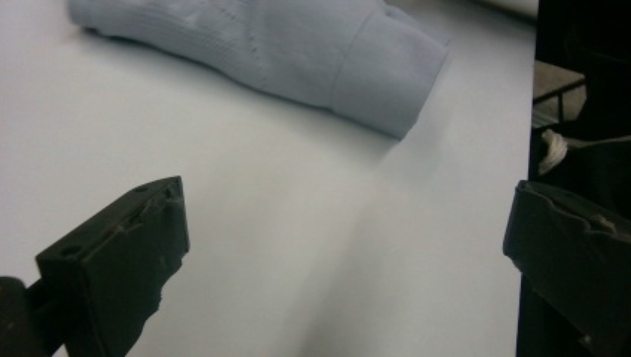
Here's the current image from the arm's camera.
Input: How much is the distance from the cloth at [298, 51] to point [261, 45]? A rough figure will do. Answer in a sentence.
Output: The Euclidean distance from the cloth at [298, 51] to point [261, 45] measures 27 mm.
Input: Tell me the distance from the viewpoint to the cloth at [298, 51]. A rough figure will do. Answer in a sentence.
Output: Along the camera's viewing axis, the cloth at [298, 51] is 217 mm out.
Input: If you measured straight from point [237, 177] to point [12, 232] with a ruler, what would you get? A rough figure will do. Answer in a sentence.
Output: As the crow flies, point [237, 177] to point [12, 232] is 116 mm.
